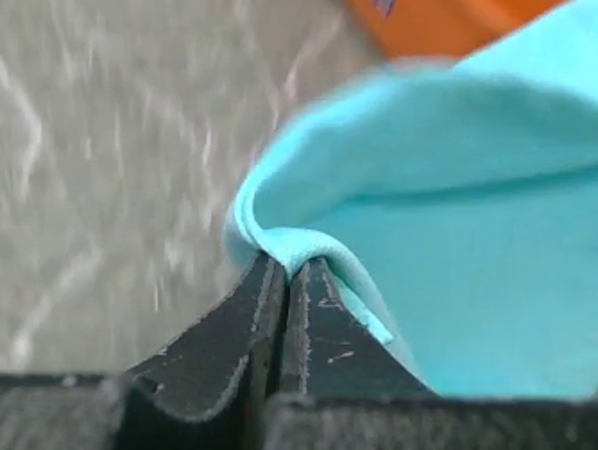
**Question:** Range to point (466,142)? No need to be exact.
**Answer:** Roughly 24 cm from the viewpoint.

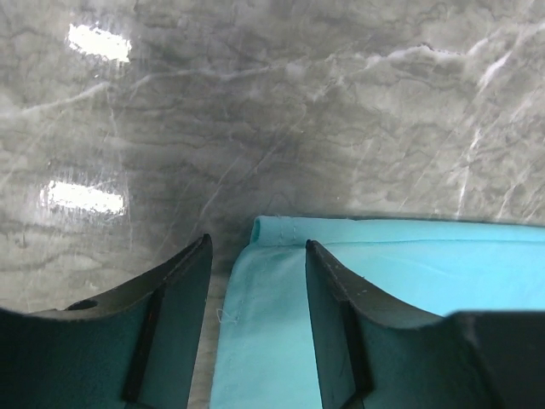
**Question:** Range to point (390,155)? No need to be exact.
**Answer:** Roughly 16 cm from the viewpoint.

